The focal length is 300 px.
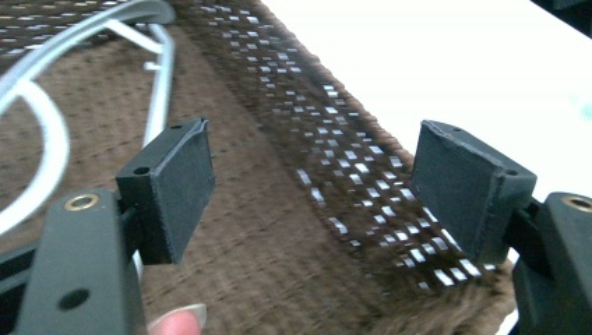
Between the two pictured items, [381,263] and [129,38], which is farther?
[129,38]

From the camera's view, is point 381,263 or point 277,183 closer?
point 381,263

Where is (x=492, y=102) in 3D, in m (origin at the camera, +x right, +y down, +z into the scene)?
(0.239, -0.080, 0.367)

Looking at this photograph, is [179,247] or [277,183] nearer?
[179,247]

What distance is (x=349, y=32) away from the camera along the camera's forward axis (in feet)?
1.27

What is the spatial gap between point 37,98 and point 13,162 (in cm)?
6.4

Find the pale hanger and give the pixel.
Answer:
[158,84]

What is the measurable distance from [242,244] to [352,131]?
4.75 inches

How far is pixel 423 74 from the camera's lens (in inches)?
14.60

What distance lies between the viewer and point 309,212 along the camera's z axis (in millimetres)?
251

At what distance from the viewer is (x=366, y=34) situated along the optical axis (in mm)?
391

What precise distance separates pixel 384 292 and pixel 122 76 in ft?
0.99

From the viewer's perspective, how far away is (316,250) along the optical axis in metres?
0.24

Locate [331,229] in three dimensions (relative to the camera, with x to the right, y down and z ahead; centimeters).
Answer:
(2.9, 5.0, 24.5)

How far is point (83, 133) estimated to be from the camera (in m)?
0.25

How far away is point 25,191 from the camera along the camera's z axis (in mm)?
222

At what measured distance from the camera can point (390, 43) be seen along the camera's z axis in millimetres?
390

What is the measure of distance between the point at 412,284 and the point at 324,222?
0.266 ft
